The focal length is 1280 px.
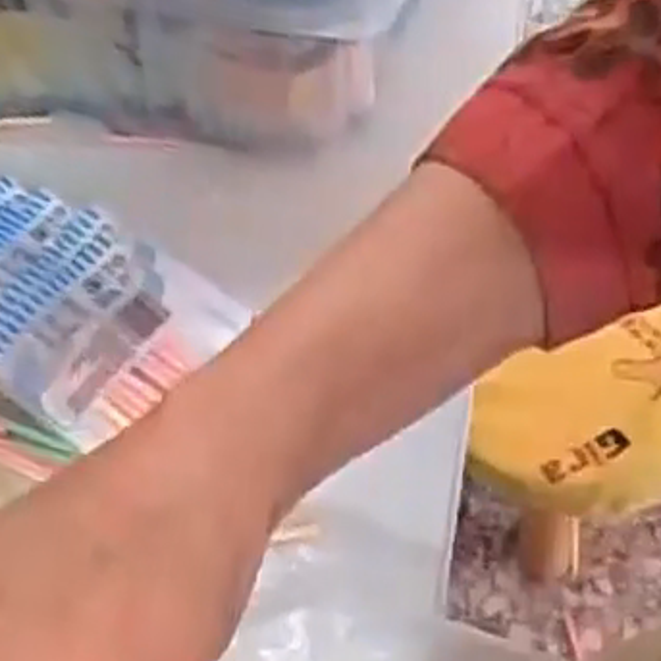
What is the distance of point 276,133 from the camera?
0.519m

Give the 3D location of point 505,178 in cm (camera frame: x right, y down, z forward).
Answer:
(4.3, -3.8, 31.3)

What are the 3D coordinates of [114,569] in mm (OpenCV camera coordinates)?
(-40, 44, 243)

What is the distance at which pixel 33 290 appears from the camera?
47.3 centimetres

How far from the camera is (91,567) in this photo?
24.2cm

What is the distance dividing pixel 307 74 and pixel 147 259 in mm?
92

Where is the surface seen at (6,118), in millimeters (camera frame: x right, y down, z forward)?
(-144, -94, 566)

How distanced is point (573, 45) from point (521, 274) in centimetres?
6.5

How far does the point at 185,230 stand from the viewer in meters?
0.569

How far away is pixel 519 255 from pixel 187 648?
0.416 ft

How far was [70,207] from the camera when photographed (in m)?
0.496

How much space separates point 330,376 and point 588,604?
0.901m

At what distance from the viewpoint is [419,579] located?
0.432 m

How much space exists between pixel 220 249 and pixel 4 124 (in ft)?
0.360

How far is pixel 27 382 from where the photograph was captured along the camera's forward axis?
45.6 centimetres

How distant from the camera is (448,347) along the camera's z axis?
1.032 feet

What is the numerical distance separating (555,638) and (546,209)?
0.846m

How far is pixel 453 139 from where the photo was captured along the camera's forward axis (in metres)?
0.326
